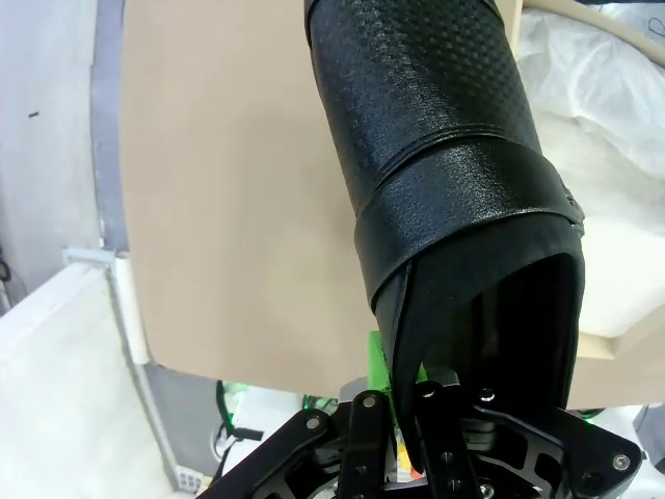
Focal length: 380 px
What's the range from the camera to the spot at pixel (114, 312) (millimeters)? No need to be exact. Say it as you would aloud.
one thousand five hundred fifty-five millimetres
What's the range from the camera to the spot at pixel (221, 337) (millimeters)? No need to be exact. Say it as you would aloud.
five hundred sixty-five millimetres
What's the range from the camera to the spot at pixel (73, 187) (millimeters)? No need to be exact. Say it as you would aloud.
one thousand five hundred four millimetres
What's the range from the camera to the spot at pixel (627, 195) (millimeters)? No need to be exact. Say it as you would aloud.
three hundred twenty-three millimetres
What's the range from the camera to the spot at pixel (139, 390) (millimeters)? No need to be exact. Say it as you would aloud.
one thousand seven hundred thirty-five millimetres
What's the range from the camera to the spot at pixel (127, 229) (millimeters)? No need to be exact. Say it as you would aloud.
five hundred four millimetres
